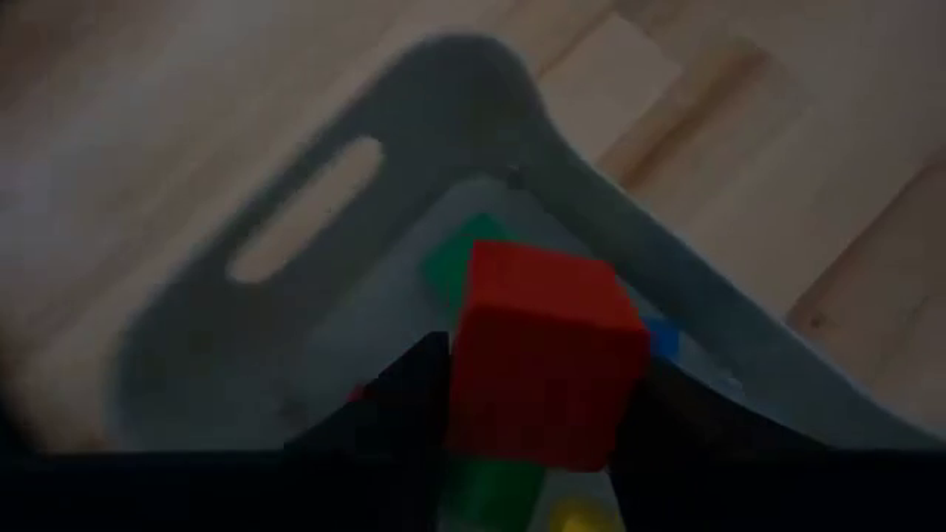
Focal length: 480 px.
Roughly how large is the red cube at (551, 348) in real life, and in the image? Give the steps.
Real span ≈ 4.3 cm
Edges: (530, 462), (569, 254)
Span in the image = √((569 − 530)² + (462 − 254)²) = 212 px
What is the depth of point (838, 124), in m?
0.19
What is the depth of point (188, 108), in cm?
23.2
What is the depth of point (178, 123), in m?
0.23
